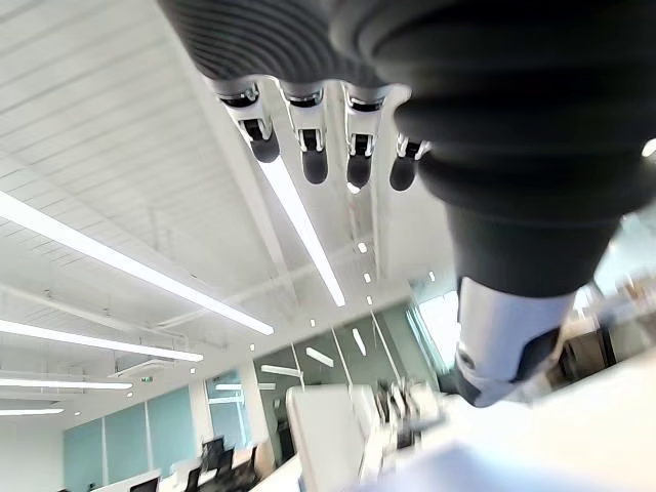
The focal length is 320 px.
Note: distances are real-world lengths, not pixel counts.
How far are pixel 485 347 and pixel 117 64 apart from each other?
113.97 inches

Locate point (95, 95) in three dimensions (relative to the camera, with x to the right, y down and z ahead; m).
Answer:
(-1.687, -1.190, 2.281)

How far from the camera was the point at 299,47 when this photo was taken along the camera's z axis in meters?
0.08

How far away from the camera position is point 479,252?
86 millimetres

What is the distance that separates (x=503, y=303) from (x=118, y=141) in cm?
324.5

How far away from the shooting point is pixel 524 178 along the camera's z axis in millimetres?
64

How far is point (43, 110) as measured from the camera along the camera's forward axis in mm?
2239

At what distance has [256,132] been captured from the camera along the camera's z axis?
0.14 metres

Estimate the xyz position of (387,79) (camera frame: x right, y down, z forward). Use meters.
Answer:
(0.011, -0.040, 0.069)

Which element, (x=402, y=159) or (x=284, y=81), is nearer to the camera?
(x=284, y=81)

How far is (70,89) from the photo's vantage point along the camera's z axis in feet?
7.21

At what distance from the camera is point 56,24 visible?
6.182ft

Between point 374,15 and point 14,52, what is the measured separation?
116.65 inches

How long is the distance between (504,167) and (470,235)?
0.070 ft

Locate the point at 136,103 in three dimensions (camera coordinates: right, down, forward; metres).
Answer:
(-1.480, -1.207, 2.421)

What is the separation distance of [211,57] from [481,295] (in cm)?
9.8

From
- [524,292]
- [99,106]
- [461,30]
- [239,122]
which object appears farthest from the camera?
[99,106]

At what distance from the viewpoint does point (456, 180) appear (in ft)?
0.24

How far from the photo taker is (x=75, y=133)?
8.015ft

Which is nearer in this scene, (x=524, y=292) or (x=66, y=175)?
(x=524, y=292)

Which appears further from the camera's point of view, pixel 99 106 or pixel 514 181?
pixel 99 106

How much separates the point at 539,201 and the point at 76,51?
2915 mm

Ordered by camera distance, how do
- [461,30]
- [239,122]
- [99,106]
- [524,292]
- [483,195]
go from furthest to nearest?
[99,106], [239,122], [524,292], [483,195], [461,30]
